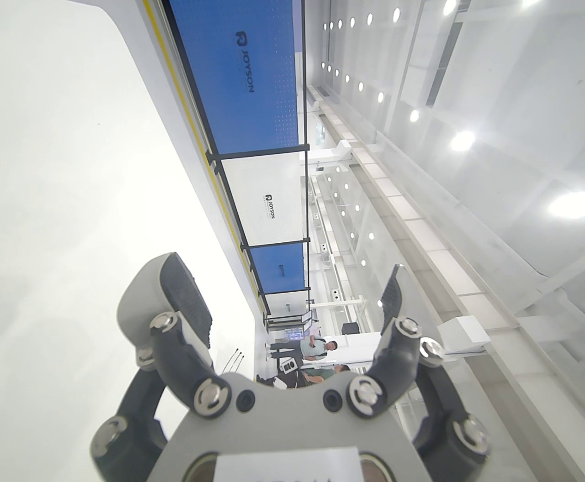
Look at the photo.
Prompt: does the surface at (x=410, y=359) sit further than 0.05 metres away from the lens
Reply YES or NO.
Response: YES

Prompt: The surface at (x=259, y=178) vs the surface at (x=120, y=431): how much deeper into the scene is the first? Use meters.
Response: 2.22

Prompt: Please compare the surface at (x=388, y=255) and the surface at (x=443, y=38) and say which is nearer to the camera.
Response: surface at (x=443, y=38)

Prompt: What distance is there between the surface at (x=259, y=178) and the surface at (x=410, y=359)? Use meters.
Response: 2.37

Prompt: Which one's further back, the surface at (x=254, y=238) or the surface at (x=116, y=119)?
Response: surface at (x=254, y=238)

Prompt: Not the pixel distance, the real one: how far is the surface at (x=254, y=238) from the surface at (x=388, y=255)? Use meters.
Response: 2.91

